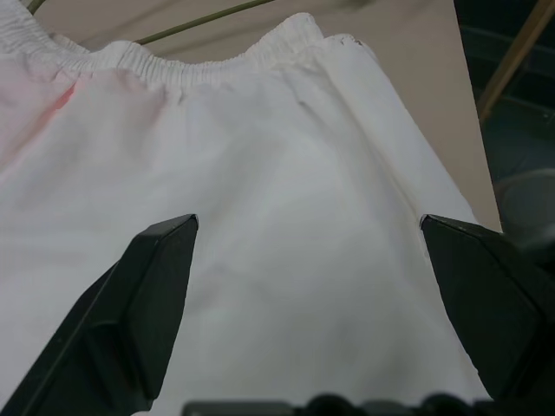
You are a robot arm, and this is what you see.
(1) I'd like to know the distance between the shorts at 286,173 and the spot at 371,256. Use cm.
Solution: 6.4 cm
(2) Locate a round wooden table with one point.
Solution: Not visible
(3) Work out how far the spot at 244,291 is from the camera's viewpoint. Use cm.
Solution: 15.6 cm
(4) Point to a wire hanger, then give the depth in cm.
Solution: Wire hanger not visible
